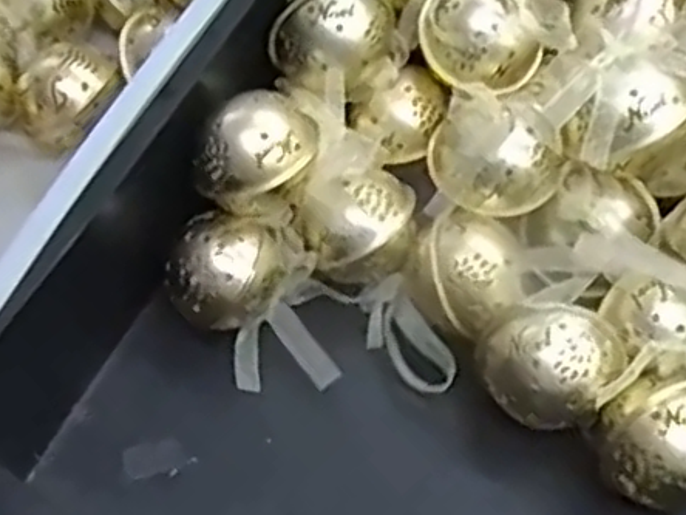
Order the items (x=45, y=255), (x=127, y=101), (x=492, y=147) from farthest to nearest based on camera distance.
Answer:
1. (x=492, y=147)
2. (x=127, y=101)
3. (x=45, y=255)

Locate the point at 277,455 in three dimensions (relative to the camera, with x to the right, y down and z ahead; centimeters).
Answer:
(-3.0, 9.0, 42.2)

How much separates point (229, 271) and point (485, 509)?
156 mm

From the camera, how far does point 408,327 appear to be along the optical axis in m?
0.439

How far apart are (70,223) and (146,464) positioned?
0.121 m

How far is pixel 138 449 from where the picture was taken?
41.5 cm

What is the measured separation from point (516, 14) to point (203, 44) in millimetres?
145

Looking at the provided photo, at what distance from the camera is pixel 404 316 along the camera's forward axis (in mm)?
440

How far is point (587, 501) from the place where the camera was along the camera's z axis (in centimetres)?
43.1

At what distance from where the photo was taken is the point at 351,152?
1.454 feet

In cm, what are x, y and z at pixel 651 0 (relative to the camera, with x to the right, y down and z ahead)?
(14.0, -11.8, 45.5)

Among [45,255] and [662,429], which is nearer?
[45,255]

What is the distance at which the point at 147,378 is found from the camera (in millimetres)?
433

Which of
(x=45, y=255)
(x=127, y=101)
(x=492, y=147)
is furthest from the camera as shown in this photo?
(x=492, y=147)

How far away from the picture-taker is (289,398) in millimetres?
436

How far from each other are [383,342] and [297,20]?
0.157 metres

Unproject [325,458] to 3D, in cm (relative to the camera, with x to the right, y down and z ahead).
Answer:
(-0.9, 9.2, 42.5)

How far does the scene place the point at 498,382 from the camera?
41.5 cm

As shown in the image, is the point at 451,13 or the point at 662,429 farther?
the point at 451,13

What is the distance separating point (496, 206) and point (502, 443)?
10.9 centimetres

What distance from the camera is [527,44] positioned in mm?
449

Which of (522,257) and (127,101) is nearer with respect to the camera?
(127,101)

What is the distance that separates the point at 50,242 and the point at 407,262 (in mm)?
171
